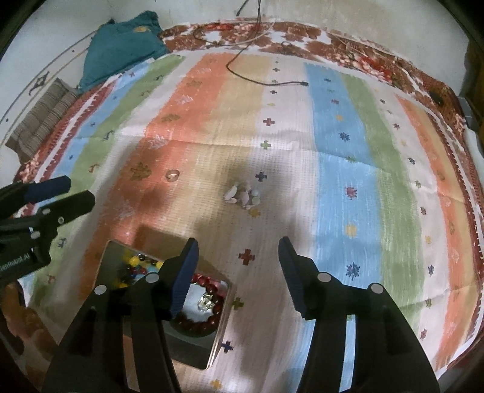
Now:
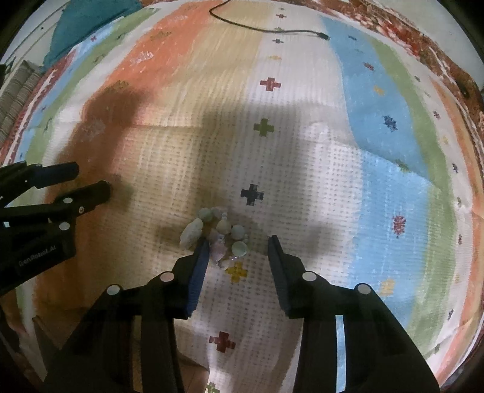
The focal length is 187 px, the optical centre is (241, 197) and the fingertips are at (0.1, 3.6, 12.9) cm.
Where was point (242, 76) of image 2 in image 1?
[253, 117]
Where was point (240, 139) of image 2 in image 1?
[254, 150]
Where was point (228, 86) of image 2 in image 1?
[245, 123]
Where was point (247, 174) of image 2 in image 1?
[258, 167]
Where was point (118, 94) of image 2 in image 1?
[175, 123]
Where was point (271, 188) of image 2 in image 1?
[270, 173]
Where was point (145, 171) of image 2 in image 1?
[201, 166]
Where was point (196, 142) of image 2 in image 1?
[230, 152]
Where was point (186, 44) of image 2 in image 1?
[215, 93]
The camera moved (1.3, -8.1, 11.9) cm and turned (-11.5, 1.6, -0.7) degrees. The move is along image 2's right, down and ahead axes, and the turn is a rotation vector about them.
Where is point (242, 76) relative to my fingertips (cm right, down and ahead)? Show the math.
In image 1: (253, 117)
Lens distortion: too large to triangulate
Estimated depth ≈ 16.2 cm
Right of the camera ≈ 0.1 cm
Down from the camera ≈ -12.5 cm
From the fingertips = (right, down, depth) - fingertips = (0.1, -12.5, 16.2) - (0.1, 3.6, 12.9) = (0.0, -16.1, 3.3) cm
Would the fingertips close on that exact spot? no
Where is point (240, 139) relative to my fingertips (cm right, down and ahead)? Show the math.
In image 1: (254, 150)
Lens distortion: small
Without the rotation = (254, 150) rotated by (11.5, -1.6, 0.7) degrees = (250, 108)
Disparity in y = 108 - 139 = -31 px
Pixels from centre = 108 - 197 = -89 px
Depth = (focal length · move down - pixels from centre · move ahead) / disparity = (187 · (-8.1) - (-89) · 11.9) / (-31) = (-1514.7 - (-1059.1)) / (-31) = -455.6 / (-31) = 14.7 cm
Right of the camera ≈ -0.1 cm
Down from the camera ≈ -4.8 cm
From the fingertips = (right, down, depth) - fingertips = (-0.1, -4.8, 14.7) - (0.1, 3.6, 12.9) = (-0.2, -8.4, 1.8) cm
Would the fingertips close on that exact spot? no
